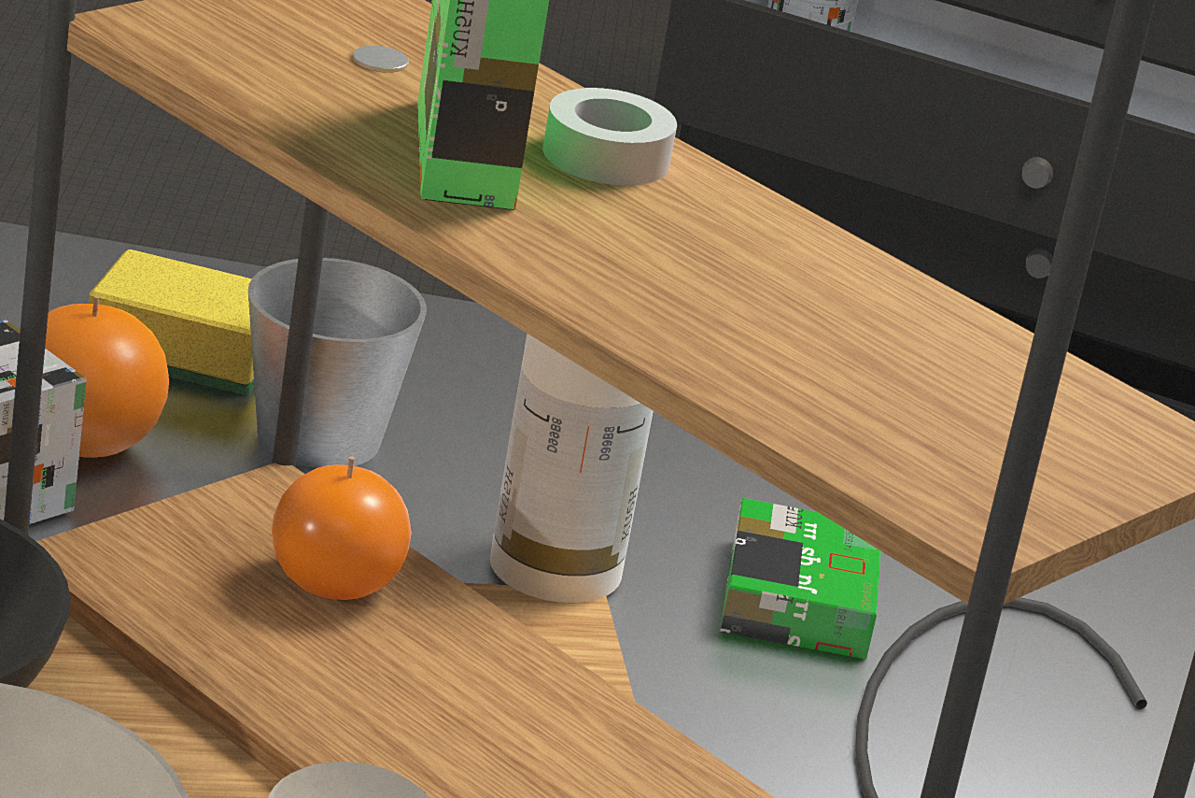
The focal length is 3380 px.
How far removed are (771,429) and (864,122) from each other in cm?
186.7

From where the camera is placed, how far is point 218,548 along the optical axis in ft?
5.167

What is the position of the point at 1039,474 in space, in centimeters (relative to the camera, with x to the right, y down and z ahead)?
(15.7, 2.7, 120.3)

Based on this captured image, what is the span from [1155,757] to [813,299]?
1.260ft

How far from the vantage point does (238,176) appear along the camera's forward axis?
3.546 meters

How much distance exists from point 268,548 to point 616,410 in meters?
0.177

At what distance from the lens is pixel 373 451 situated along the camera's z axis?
1699 millimetres

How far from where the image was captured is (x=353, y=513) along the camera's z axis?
4.986ft

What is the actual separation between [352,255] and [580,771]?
6.563 ft

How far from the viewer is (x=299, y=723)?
1.460 meters

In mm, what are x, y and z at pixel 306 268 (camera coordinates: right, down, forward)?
(-138, -62, 1601)

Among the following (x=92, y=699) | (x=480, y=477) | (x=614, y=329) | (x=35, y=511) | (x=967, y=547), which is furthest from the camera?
(x=480, y=477)

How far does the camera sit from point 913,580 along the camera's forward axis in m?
1.680

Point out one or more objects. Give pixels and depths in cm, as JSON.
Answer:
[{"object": "box", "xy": [800, 581], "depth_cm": 161.0}]

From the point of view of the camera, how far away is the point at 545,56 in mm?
3961

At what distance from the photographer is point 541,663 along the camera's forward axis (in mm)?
1532

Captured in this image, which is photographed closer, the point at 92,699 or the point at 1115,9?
the point at 1115,9

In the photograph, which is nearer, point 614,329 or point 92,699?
point 614,329
